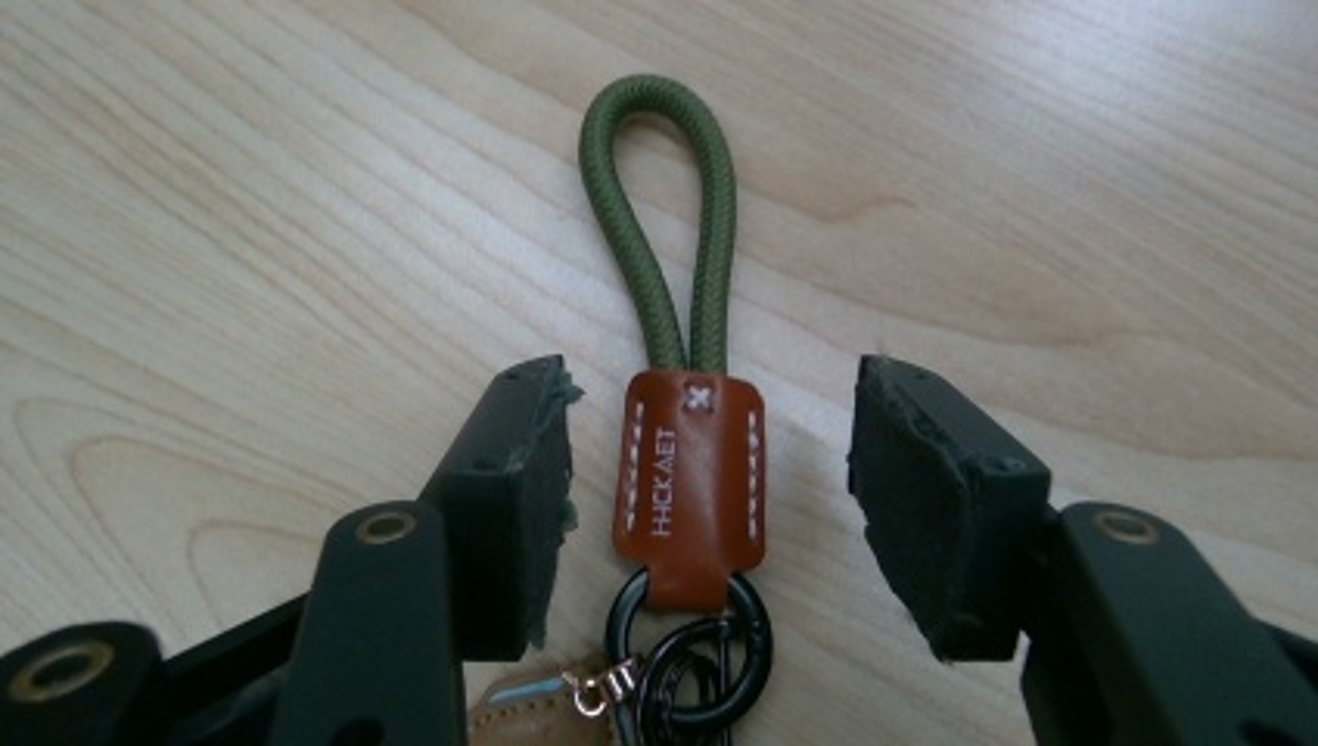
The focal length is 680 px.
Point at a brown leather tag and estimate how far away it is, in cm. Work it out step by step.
Position in the image: (688, 508)
Endpoints: (688, 371), (688, 610)
Apparent size = 610 − 371 = 239 px
True size ≈ 4.0 cm
Depth = focal length × true size / apparent size = 680 × 4.0 / 239 = 11.4 cm
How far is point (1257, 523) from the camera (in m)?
0.121
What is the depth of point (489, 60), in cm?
14.9
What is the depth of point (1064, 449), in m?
0.125
